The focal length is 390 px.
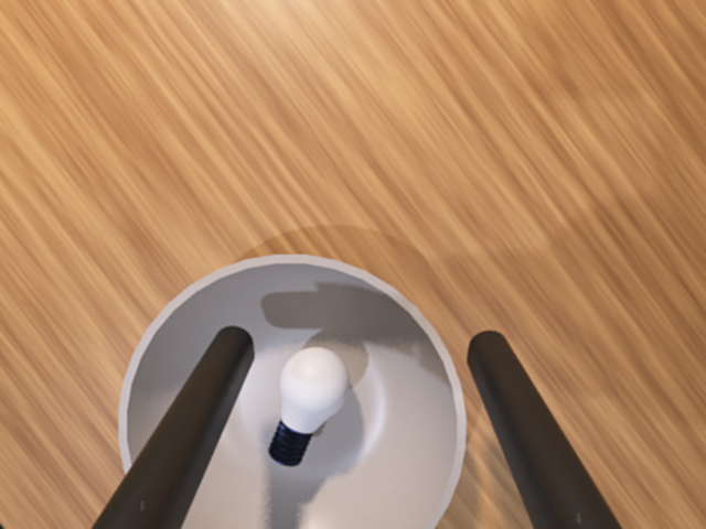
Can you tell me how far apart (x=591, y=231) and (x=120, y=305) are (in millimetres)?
199

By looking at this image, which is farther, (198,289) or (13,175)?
(13,175)

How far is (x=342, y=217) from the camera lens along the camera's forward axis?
16.2 cm

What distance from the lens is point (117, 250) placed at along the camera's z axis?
16.5cm

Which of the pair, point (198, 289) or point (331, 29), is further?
point (331, 29)

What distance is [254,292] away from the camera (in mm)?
148

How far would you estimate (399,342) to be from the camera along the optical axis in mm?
149

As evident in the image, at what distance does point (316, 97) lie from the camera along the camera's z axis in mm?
161

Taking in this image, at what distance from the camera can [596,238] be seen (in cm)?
16.0

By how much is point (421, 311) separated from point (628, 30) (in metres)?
0.14

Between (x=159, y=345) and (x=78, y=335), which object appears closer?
(x=159, y=345)

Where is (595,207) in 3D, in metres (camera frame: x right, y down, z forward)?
(0.099, -0.023, 0.160)

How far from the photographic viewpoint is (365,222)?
0.16 metres

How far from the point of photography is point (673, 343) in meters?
0.16

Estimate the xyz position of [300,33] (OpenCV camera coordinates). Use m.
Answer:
(-0.022, -0.095, 0.161)

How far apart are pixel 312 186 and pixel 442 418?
0.337 ft

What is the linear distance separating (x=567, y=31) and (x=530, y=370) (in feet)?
0.46
